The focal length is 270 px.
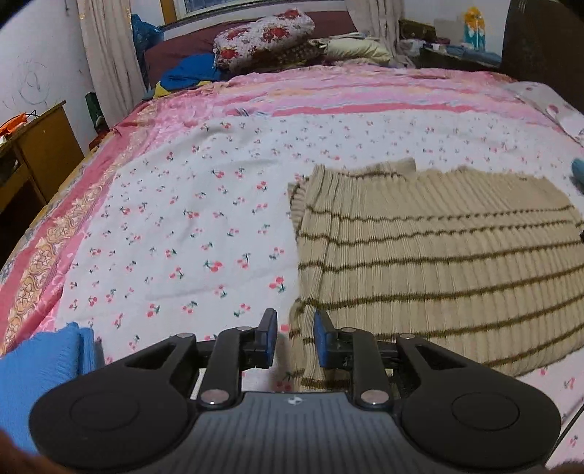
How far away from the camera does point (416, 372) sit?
6.7 cm

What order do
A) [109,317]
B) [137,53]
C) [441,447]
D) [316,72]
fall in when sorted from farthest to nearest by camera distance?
1. [137,53]
2. [316,72]
3. [109,317]
4. [441,447]

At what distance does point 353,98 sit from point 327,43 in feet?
3.679

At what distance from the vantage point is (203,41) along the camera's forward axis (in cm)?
142.3

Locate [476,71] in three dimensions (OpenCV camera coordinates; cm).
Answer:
(103.5, -103.0, 101.8)

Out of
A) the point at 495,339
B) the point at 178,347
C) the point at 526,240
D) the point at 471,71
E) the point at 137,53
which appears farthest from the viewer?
the point at 137,53

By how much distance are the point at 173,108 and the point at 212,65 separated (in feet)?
3.129

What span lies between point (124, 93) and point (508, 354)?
7.700ft

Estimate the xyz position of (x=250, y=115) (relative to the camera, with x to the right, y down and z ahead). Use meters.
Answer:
(-0.099, -0.308, 0.547)

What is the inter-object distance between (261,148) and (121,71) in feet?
6.442

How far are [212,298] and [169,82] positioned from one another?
181.6 centimetres

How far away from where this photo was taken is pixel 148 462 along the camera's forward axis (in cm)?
3.4

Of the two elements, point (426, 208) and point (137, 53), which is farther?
point (137, 53)

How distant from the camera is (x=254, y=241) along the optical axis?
25.9 cm

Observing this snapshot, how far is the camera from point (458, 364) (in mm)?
68

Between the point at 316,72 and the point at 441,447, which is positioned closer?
the point at 441,447

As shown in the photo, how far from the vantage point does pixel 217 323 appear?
19.9 centimetres

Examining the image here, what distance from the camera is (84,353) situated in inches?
6.81

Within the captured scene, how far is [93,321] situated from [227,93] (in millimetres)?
775

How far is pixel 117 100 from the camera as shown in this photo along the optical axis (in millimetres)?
1481

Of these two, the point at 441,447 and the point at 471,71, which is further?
the point at 471,71

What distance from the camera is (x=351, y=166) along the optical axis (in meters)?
0.343

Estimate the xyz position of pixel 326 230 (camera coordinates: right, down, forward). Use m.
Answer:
(0.026, -0.018, 0.219)
